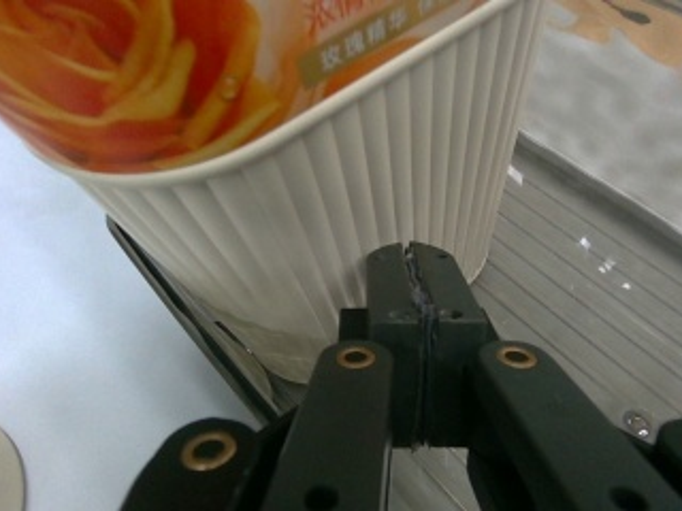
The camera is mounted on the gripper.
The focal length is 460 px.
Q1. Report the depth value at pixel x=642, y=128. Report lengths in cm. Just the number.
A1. 15.6

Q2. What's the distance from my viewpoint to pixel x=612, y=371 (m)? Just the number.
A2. 0.150

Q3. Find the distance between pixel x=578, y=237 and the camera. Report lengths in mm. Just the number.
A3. 174

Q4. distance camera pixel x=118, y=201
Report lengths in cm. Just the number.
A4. 6.7

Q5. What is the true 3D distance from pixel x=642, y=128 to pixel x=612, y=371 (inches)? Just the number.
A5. 3.4

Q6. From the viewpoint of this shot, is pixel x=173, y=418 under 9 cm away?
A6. nope

